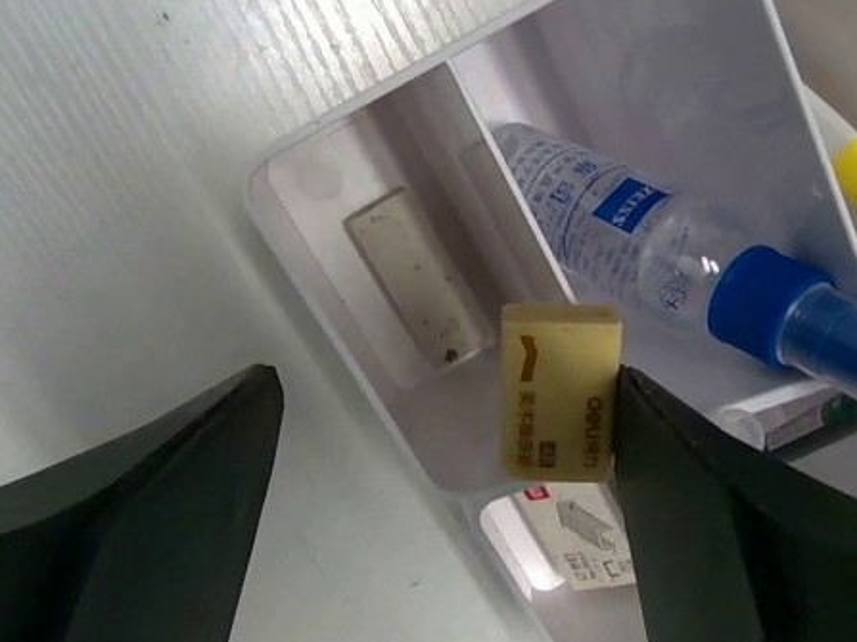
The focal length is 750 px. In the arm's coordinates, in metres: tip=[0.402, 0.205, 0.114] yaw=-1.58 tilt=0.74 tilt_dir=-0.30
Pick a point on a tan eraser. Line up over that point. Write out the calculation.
Tan eraser: at (558, 388)
Going straight down, the gripper lands at: (382, 300)
Offset right in the picture ≈ 0.019 m
Offset up in the picture ≈ 0.001 m
Picture right, in the arm's axes = (cos(yaw), sin(yaw)) = (cos(-1.58), sin(-1.58)) = (-0.009, -1.000)
Picture up, in the arm's axes = (-sin(yaw), cos(yaw)) = (1.000, -0.009)
Move = offset right × picture right + offset up × picture up = 0.019 × (-0.009, -1.000) + 0.001 × (1.000, -0.009) = (0.001, -0.019) m
Target = tip + move = (0.402, 0.205) + (0.001, -0.019) = (0.403, 0.186) m
Length of the move = √(0.001² + (-0.019)²) = 0.019 m
Lined up to begin with (within 0.02 m)? 0.019 < 0.02, so yes
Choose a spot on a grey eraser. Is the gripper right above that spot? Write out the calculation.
Grey eraser: at (395, 278)
Going straight down, the gripper lands at: (382, 300)
Offset right in the picture ≈ 0.004 m
Offset up in the picture ≈ 0.007 m
Picture right, in the arm's axes = (cos(yaw), sin(yaw)) = (cos(-1.58), sin(-1.58)) = (-0.009, -1.000)
Picture up, in the arm's axes = (-sin(yaw), cos(yaw)) = (1.000, -0.009)
Move = offset right × picture right + offset up × picture up = 0.004 × (-0.009, -1.000) + 0.007 × (1.000, -0.009) = (0.007, -0.004) m
Target = tip + move = (0.402, 0.205) + (0.007, -0.004) = (0.409, 0.201) m
Length of the move = √(0.007² + (-0.004)²) = 0.008 m
Lined up (within 0.02 m)? 0.008 < 0.02, so yes
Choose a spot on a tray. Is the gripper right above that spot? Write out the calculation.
Tray: at (687, 20)
Going straight down, the gripper lands at: (382, 300)
Offset right in the picture ≈ 0.050 m
Offset up in the picture ≈ 0.071 m
Picture right, in the arm's axes = (cos(yaw), sin(yaw)) = (cos(-1.58), sin(-1.58)) = (-0.009, -1.000)
Picture up, in the arm's axes = (-sin(yaw), cos(yaw)) = (1.000, -0.009)
Move = offset right × picture right + offset up × picture up = 0.050 × (-0.009, -1.000) + 0.071 × (1.000, -0.009) = (0.071, -0.051) m
Target = tip + move = (0.402, 0.205) + (0.071, -0.051) = (0.473, 0.154) m
Length of the move = √(0.071² + (-0.051)²) = 0.087 m
Lined up (within 0.02 m)? 0.087 ≥ 0.02, so no
